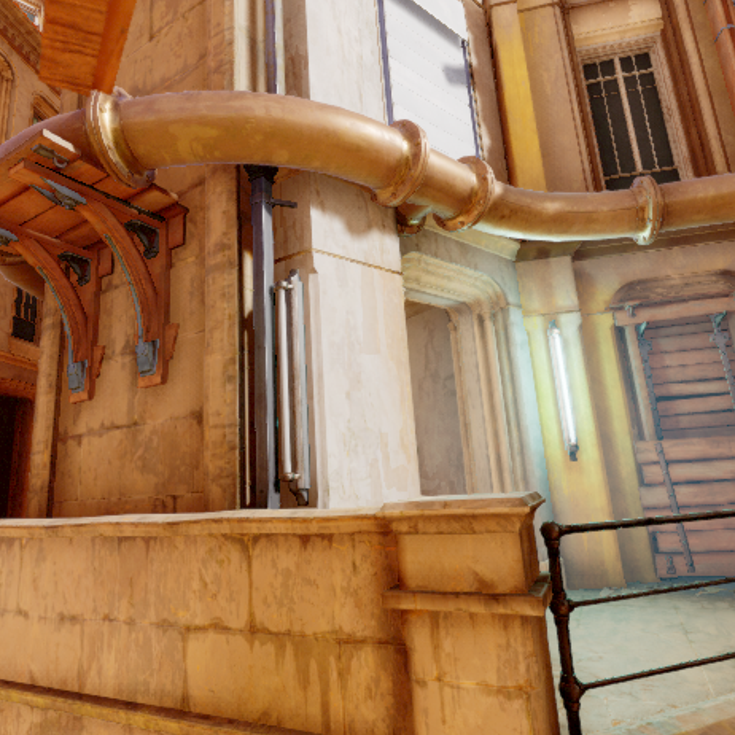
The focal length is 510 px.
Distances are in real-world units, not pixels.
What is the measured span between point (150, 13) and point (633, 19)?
260 inches

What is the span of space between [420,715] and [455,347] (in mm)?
4567

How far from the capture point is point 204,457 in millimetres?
3856

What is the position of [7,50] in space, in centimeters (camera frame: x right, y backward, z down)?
(-894, -1236, -788)

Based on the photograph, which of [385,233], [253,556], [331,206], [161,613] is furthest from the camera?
[385,233]

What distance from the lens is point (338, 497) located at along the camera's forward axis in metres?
3.76

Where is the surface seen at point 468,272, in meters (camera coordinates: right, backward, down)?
(1.17, -5.89, -1.10)

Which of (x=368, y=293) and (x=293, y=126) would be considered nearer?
(x=293, y=126)

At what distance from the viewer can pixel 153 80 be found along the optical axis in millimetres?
5149

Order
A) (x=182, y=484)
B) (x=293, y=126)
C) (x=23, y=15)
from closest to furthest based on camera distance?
(x=293, y=126) < (x=182, y=484) < (x=23, y=15)

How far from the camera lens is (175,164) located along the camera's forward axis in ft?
12.8

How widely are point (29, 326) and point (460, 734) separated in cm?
1438

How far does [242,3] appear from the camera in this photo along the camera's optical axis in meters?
4.73

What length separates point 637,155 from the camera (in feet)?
23.6

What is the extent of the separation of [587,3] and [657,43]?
1178 millimetres

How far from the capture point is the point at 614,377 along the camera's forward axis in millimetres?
6215

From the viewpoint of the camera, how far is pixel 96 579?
3600 millimetres

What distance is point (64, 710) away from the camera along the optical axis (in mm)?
3474

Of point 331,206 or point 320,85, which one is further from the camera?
point 320,85

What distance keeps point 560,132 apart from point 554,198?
7.36ft

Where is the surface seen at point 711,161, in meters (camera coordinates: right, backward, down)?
(4.51, -6.68, -2.71)

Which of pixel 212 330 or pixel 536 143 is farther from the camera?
pixel 536 143

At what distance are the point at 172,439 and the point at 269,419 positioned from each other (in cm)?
105
